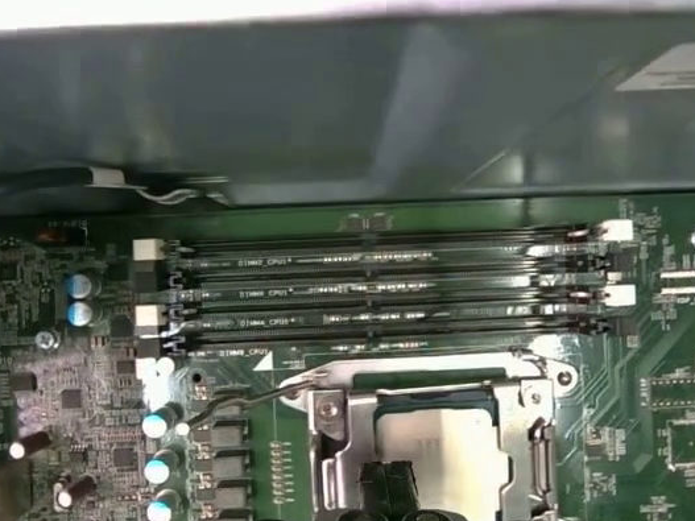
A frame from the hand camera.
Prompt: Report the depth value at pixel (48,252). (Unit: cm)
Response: Around 17.9 cm

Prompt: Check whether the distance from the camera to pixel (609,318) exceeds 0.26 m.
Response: No

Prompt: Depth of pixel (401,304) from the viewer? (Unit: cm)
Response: Around 17.9 cm

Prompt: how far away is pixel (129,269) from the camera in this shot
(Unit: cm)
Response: Around 17.9 cm

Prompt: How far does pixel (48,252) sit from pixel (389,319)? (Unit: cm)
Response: Around 11.9 cm

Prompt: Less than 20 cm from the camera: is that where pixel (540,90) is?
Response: Yes

